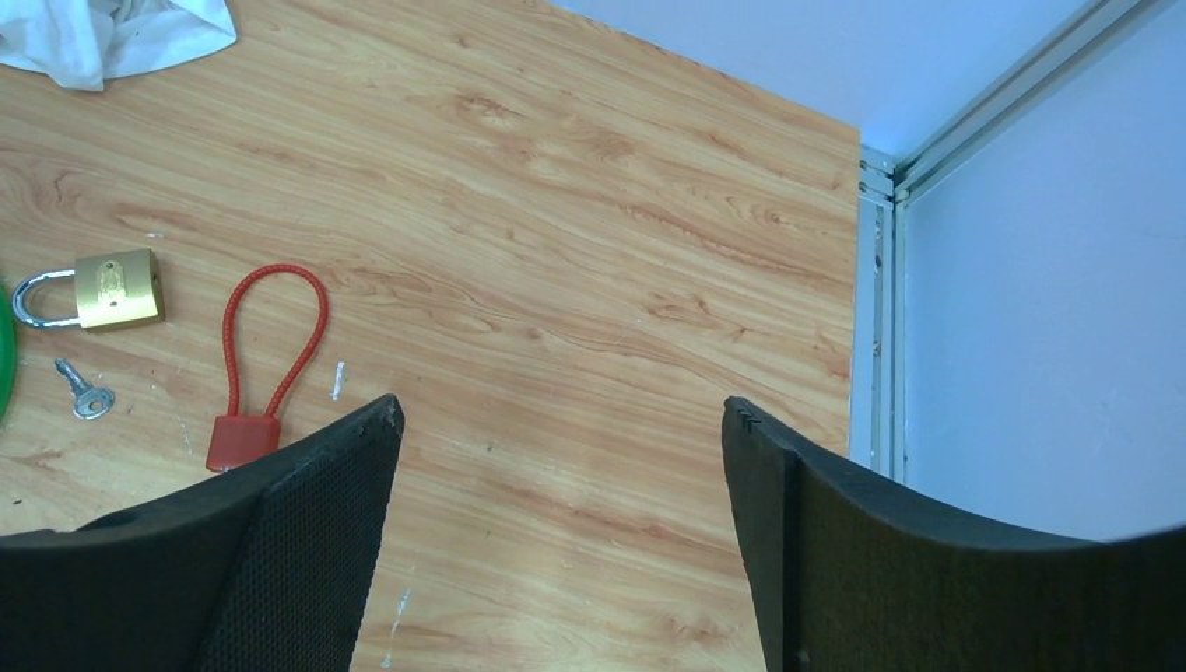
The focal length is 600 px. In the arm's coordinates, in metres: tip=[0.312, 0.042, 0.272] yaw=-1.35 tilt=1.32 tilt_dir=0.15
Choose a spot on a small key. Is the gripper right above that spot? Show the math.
Small key: pixel (93, 398)
Where the gripper would land: (466, 533)
Error right in the picture: about -0.223 m
Error up in the picture: about 0.067 m
Picture right, in the arm's axes = (cos(yaw), sin(yaw)) = (cos(-1.35), sin(-1.35)) = (0.219, -0.976)
Picture up, in the arm's axes = (-sin(yaw), cos(yaw)) = (0.976, 0.219)
Move = error right * picture right + error up * picture up = -0.223 * (0.219, -0.976) + 0.067 * (0.976, 0.219) = (0.017, 0.232) m
Target = tip + move = (0.312, 0.042) + (0.017, 0.232) = (0.329, 0.274) m
Length of the move = sqrt(0.017^2 + 0.232^2) = 0.233 m
Lined up (within 0.02 m)? 0.233 >= 0.02, so no
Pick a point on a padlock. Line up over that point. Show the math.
Padlock: pixel (116, 279)
Where the gripper would land: (466, 533)
Error right in the picture: about -0.224 m
Error up in the picture: about 0.136 m
Picture right, in the arm's axes = (cos(yaw), sin(yaw)) = (cos(-1.35), sin(-1.35)) = (0.219, -0.976)
Picture up, in the arm's axes = (-sin(yaw), cos(yaw)) = (0.976, 0.219)
Move = error right * picture right + error up * picture up = -0.224 * (0.219, -0.976) + 0.136 * (0.976, 0.219) = (0.084, 0.248) m
Target = tip + move = (0.312, 0.042) + (0.084, 0.248) = (0.396, 0.290) m
Length of the move = sqrt(0.084^2 + 0.248^2) = 0.262 m
Lined up before the move (within 0.02 m)? 0.262 >= 0.02, so no
